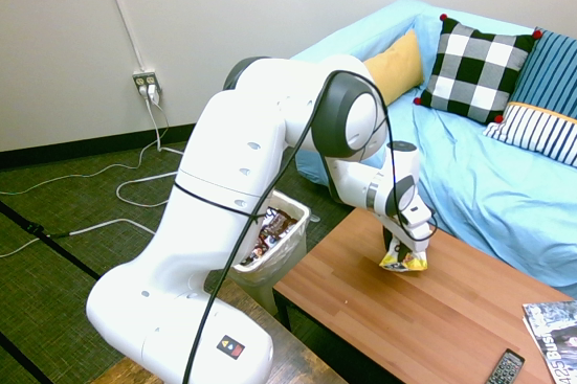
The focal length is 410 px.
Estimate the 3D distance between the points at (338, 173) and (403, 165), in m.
0.145
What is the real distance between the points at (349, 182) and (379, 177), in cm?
6.7
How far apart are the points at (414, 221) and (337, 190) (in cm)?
19.3
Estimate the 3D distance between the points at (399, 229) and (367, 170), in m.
0.209
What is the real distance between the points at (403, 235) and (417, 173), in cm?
16.9
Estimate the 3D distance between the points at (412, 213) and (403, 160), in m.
0.137
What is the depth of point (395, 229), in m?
1.048
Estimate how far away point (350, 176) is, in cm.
89.3
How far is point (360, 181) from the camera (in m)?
0.883
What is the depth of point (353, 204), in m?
0.916
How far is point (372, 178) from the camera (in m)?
0.877
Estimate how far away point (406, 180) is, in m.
0.874
